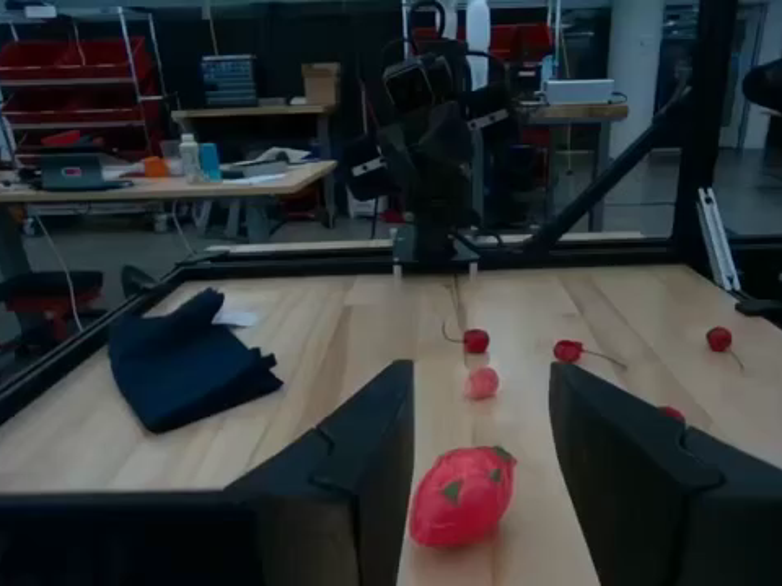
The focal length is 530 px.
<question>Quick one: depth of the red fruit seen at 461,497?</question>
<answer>about 11.1 inches</answer>
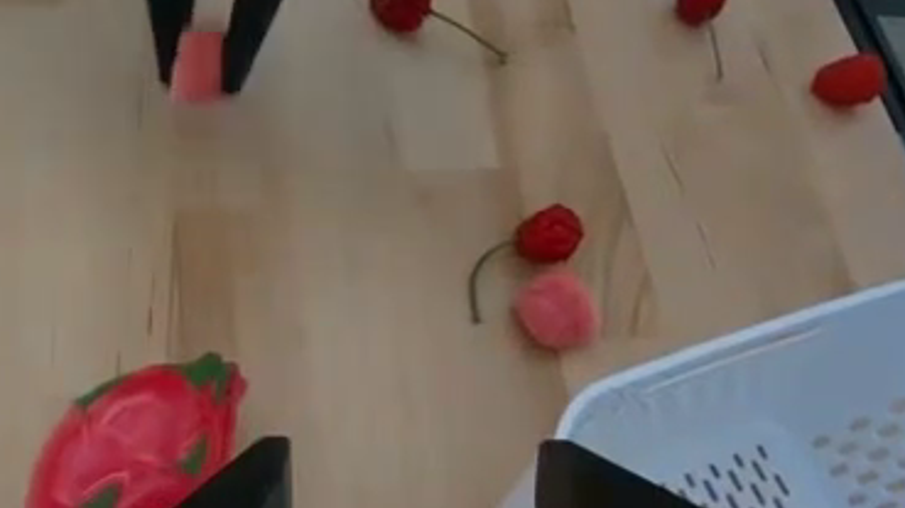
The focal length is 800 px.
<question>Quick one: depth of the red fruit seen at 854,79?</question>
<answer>about 14.5 inches</answer>
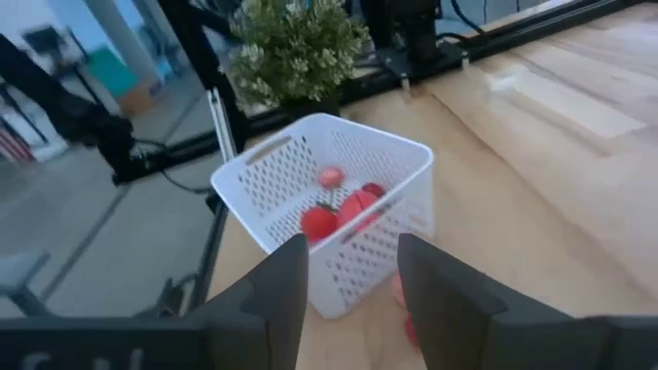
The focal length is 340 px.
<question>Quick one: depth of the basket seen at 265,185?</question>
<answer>about 15.5 inches</answer>
